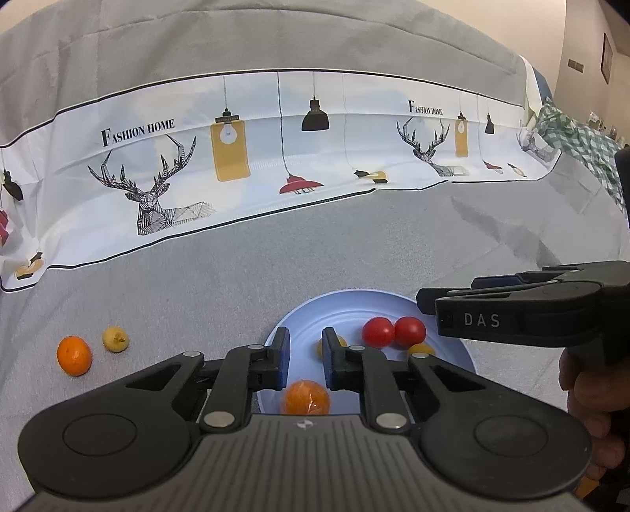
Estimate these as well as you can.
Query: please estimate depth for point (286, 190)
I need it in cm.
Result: About 48.3cm
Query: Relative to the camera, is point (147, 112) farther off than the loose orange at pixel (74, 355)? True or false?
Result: True
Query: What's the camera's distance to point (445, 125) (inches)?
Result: About 25.5in
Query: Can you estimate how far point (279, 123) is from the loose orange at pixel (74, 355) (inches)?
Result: About 19.0in
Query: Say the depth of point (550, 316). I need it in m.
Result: About 0.079m
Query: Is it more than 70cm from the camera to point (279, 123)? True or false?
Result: False
